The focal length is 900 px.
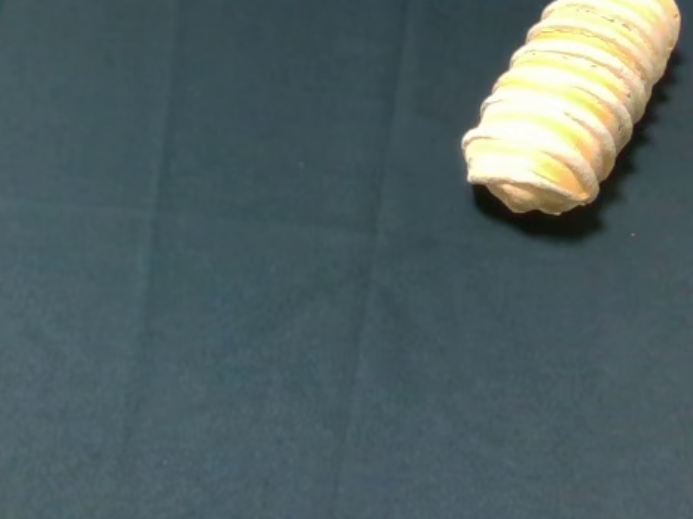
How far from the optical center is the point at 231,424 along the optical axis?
0.374 m

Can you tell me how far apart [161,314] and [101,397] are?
4.4cm

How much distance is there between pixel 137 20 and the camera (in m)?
0.483

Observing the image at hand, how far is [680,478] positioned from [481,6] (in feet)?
0.862

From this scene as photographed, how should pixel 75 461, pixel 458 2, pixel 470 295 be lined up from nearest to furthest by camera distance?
pixel 75 461, pixel 470 295, pixel 458 2

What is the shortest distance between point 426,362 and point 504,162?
0.094 m

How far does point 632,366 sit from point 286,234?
0.529 feet

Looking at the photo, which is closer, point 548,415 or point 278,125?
point 548,415

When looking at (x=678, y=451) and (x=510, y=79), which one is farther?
(x=510, y=79)

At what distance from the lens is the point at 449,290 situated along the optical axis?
40.9 centimetres

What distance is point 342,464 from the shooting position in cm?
36.8

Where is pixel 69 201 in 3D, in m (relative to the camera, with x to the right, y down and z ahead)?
(-0.132, -0.028, 0.424)

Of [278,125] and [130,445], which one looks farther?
[278,125]

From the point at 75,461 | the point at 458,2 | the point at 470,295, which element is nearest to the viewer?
the point at 75,461

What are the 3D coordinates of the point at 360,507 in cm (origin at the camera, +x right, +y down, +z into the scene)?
(0.5, 9.7, 36.0)

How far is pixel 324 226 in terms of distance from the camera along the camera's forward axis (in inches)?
16.65

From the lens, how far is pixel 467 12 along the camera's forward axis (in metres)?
0.493

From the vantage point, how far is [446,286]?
16.13 inches

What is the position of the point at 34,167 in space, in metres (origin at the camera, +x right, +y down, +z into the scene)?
(-0.152, -0.045, 0.433)

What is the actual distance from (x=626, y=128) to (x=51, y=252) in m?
0.269

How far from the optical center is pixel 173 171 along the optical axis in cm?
43.5

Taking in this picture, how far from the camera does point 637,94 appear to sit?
42.5 centimetres

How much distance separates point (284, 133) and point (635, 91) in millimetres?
166
